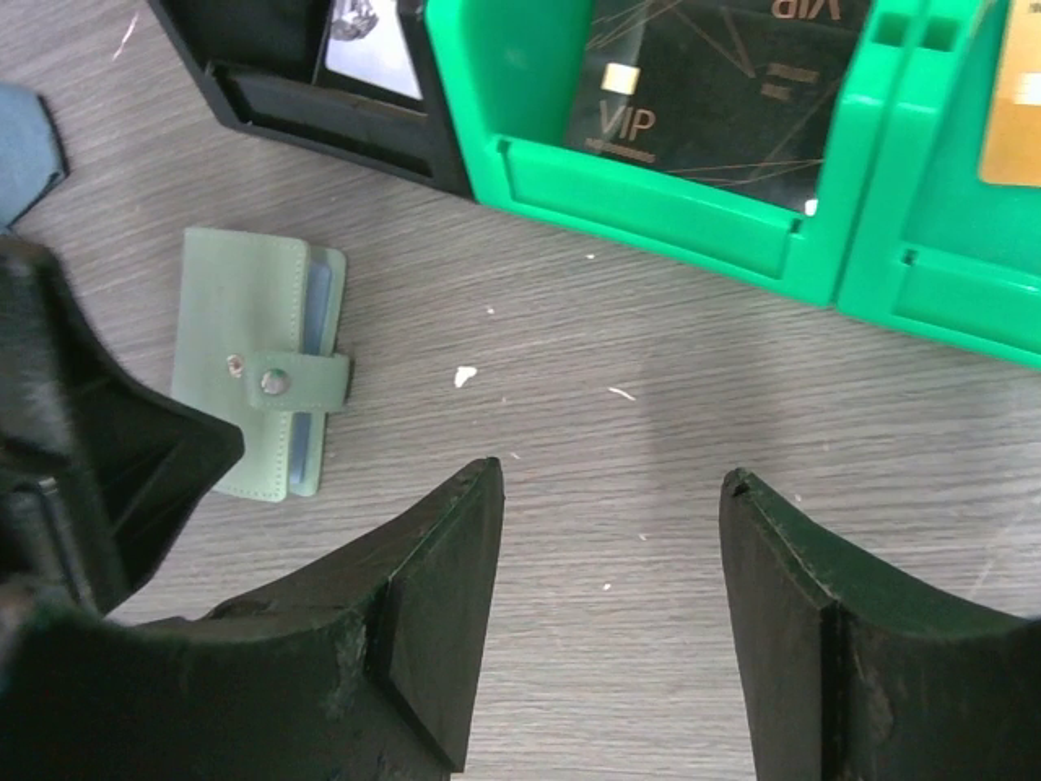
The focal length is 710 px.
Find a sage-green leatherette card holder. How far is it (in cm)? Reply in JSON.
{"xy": [259, 373], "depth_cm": 27.0}
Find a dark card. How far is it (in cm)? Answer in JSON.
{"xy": [709, 82], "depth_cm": 22.1}
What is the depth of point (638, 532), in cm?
25.2
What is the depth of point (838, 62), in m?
0.207
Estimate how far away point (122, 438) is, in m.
0.199
